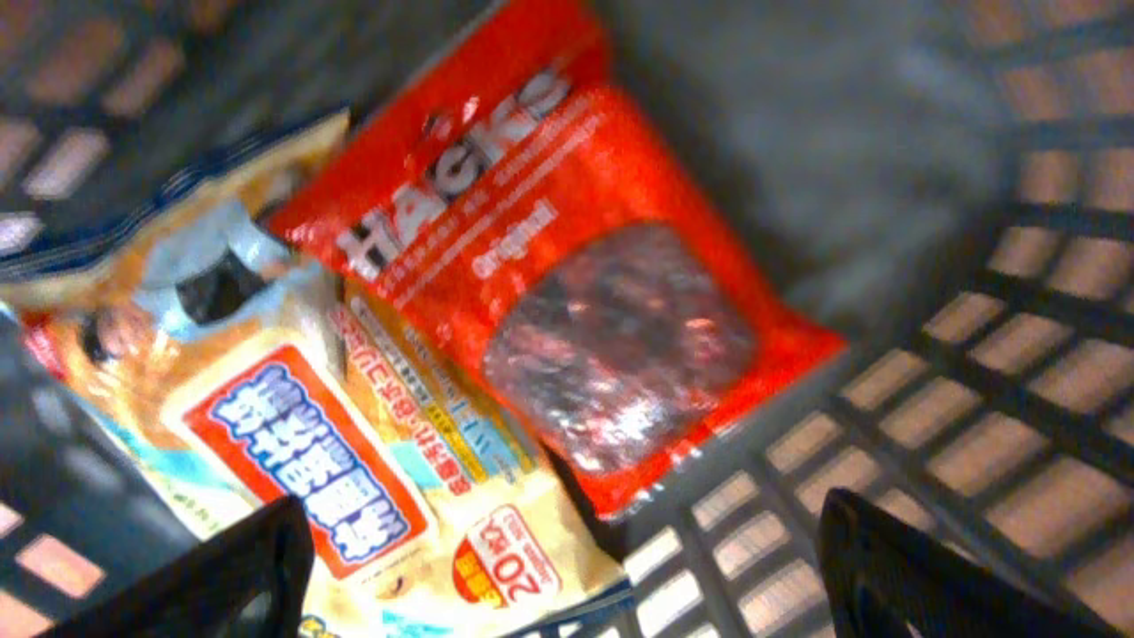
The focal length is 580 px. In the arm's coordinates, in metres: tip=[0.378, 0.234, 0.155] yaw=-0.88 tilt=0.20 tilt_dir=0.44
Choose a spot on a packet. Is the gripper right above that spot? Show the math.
Packet: at (509, 210)
Going straight down, the gripper lands at: (551, 346)
Gap right in the picture: about -0.013 m
Gap up in the picture: about 0.044 m
Picture right, in the arm's axes = (cos(yaw), sin(yaw)) = (cos(-0.88), sin(-0.88)) = (0.637, -0.771)
Picture up, in the arm's axes = (-sin(yaw), cos(yaw)) = (0.771, 0.637)
Move = gap right * picture right + gap up * picture up = -0.013 * (0.637, -0.771) + 0.044 * (0.771, 0.637) = (0.026, 0.038) m
New position = tip + move = (0.378, 0.234) + (0.026, 0.038) = (0.404, 0.272) m
Distance to move = sqrt(0.026^2 + 0.038^2) = 0.046 m
Lined up (within 0.02 m)? 0.046 >= 0.02, so no
